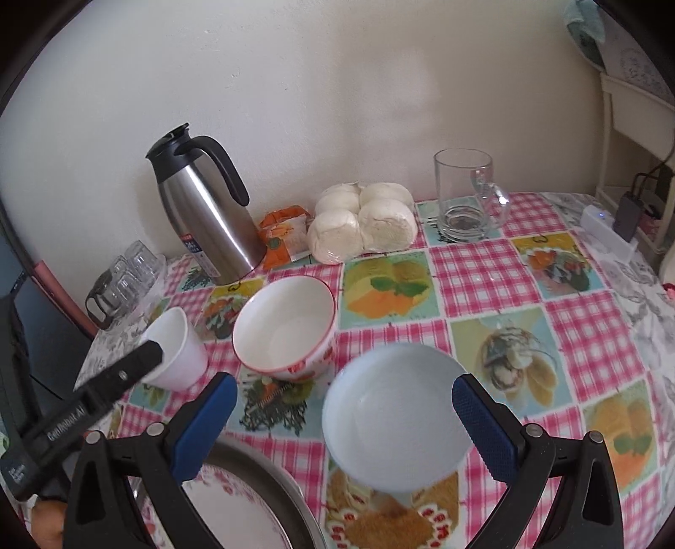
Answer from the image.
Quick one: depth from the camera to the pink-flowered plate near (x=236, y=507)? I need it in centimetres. 16.1 cm
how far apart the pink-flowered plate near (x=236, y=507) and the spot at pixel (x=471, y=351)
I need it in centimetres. 26.8 cm
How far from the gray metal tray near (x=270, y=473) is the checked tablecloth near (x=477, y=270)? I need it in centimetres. 30.6 cm
